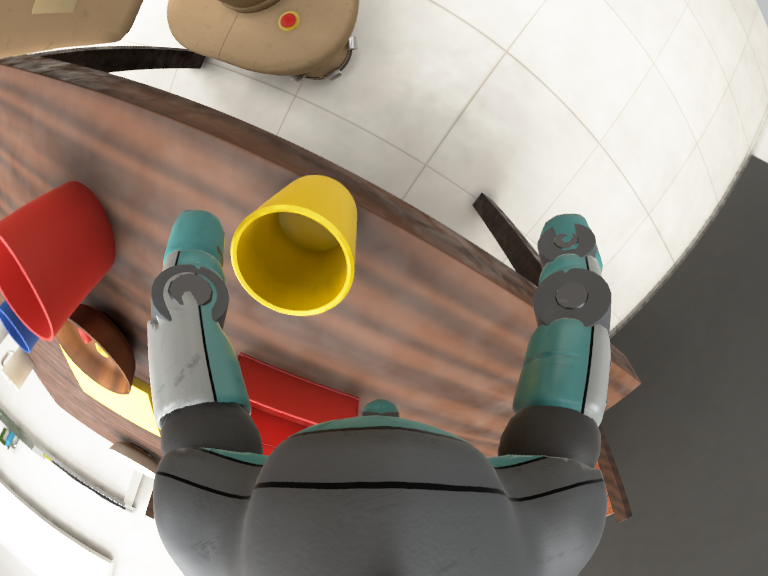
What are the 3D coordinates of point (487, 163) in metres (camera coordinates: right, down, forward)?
(0.325, -0.391, 0.839)

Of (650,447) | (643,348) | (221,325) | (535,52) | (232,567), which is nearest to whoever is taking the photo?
(232,567)

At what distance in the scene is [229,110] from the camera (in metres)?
0.73

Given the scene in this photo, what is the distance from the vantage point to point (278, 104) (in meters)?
0.73

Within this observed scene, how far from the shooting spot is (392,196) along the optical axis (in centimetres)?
22.3

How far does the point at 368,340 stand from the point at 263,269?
0.394 ft

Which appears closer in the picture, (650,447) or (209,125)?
(209,125)

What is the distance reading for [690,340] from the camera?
2.664 feet

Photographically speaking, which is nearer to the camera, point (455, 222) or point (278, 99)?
point (278, 99)

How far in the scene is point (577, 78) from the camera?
2.081 feet

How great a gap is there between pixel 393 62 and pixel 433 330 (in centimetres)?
79.1

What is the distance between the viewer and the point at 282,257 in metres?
0.16

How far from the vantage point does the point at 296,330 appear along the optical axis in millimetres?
237

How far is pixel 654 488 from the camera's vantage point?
0.67 m

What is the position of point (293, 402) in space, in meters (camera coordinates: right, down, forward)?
(-0.083, 0.105, 0.249)

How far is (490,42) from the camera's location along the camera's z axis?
1.996 ft

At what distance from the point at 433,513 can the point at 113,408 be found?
65.3 cm

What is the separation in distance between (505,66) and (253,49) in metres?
0.68

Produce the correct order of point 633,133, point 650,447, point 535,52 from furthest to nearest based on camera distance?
point 650,447
point 633,133
point 535,52

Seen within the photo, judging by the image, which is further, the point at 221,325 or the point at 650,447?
the point at 650,447

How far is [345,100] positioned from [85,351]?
840 mm

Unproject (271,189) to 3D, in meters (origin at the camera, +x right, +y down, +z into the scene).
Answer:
(-0.069, -0.060, 0.167)

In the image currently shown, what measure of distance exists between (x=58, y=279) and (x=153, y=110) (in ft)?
0.44
